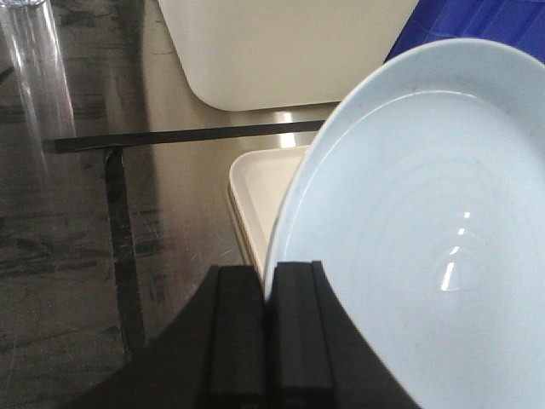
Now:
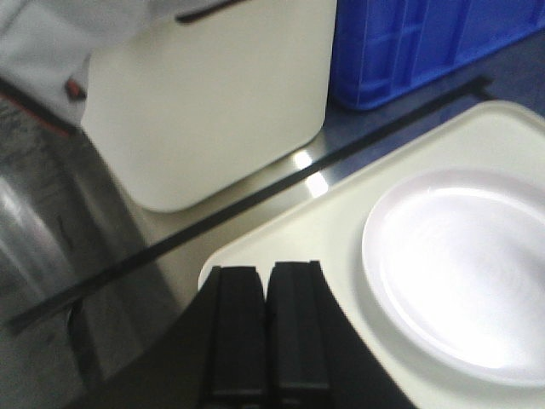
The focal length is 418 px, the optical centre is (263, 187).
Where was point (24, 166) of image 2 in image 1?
[93, 26]
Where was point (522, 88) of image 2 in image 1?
hidden
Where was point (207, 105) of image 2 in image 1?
[296, 23]
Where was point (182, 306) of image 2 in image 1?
[208, 183]
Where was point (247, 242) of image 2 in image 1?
[277, 155]
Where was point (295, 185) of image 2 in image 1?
hidden
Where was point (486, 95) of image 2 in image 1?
hidden
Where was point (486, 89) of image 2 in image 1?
hidden
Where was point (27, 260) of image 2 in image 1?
[80, 100]
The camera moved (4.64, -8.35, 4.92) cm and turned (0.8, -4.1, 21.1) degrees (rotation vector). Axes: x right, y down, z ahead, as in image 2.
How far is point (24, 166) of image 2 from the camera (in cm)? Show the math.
Match in image 1: (93, 26)
Lens distortion: small
Corrected for the turn = (93, 26) rotated by (-0.8, 4.1, -21.1) degrees = (84, 101)
Parallax in y = 101 - 166 = -65 px
Pixels from centre = 101 - 187 = -86 px
Depth = (focal length · move down - pixels from centre · move ahead) / parallax = (418 · (-8.35) - (-86) · 4.92) / (-65) = (-3490.3 - (-423.12)) / (-65) = -3067.18 / (-65) = 47.2 cm
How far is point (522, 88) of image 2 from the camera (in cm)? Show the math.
Match in image 1: hidden, so can't triangulate
Estimated depth ≈ 47.2 cm
